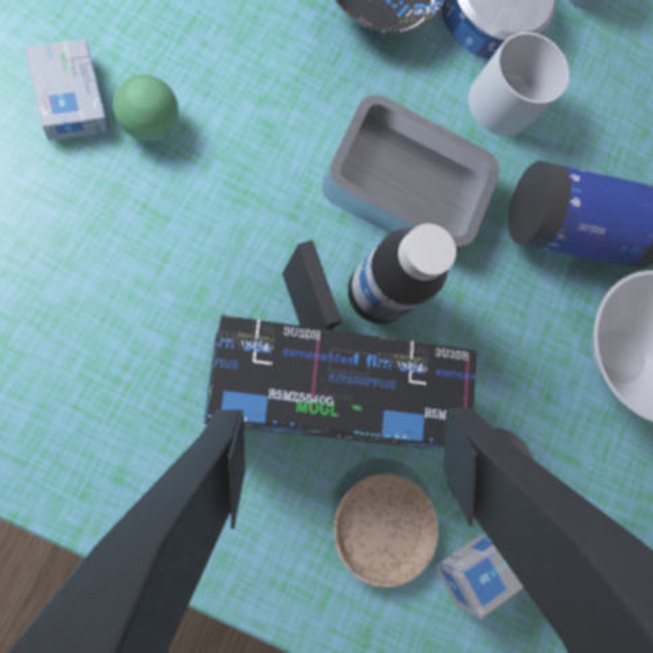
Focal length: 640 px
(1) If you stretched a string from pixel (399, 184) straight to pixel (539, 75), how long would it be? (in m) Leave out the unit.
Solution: 0.147
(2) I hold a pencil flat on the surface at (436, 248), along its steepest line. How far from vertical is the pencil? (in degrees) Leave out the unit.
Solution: 90
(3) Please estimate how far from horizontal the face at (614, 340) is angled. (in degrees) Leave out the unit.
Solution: 0
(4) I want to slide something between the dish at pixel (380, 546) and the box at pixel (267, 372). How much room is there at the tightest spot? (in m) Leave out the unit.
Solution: 0.020
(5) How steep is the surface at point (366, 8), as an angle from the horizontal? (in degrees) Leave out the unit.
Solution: 0
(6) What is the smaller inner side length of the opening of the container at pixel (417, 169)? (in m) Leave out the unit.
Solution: 0.066
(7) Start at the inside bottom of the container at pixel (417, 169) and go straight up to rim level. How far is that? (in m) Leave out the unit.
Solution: 0.020
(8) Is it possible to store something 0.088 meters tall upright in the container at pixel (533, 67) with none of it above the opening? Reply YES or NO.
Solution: NO
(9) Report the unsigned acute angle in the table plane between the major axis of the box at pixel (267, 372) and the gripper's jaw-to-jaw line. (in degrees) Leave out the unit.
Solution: 6
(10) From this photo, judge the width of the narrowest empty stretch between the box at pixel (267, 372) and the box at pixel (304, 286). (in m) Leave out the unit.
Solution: 0.004
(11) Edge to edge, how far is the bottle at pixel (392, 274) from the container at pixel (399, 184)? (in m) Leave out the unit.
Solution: 0.022
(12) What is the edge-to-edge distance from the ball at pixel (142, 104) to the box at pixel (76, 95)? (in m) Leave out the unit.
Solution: 0.006
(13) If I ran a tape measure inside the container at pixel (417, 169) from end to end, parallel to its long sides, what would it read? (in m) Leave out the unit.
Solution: 0.100
